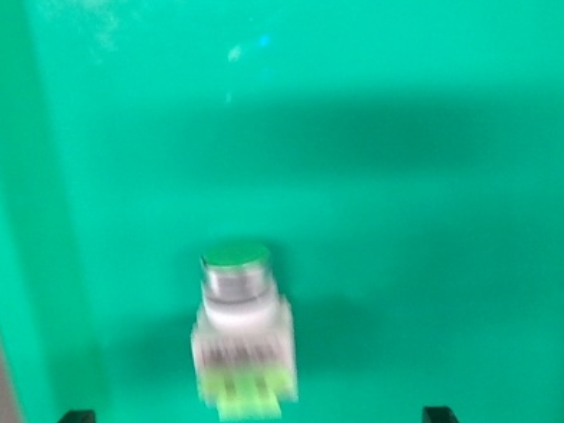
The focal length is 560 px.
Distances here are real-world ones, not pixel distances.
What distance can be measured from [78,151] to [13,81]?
3.1 centimetres

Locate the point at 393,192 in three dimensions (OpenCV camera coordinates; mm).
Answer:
(43, -7, 213)

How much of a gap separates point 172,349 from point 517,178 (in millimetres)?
155

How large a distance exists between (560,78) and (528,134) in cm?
2.2

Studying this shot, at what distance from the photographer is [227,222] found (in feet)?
0.71

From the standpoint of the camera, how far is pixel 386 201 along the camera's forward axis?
0.21m

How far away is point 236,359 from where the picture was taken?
7.99 inches

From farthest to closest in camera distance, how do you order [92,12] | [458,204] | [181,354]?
[181,354]
[458,204]
[92,12]

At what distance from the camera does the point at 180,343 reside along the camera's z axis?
233mm

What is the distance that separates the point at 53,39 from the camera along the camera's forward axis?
0.19 meters

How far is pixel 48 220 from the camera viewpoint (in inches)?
8.18

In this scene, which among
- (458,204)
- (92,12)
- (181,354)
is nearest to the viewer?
(92,12)

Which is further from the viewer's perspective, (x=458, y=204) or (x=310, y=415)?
(x=310, y=415)

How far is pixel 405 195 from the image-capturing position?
0.699 ft

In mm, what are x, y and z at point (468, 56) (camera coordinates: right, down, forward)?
(66, -55, 197)

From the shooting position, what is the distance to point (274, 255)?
0.22m

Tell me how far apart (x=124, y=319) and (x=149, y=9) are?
0.12 metres

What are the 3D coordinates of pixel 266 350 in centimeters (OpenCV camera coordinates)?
(-0.6, 5.2, 20.5)

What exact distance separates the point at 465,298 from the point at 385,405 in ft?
0.20

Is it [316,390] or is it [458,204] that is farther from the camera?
[316,390]

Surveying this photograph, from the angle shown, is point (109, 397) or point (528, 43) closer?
point (528, 43)

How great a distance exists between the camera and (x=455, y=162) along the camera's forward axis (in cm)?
20.9

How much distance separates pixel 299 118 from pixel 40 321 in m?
0.12
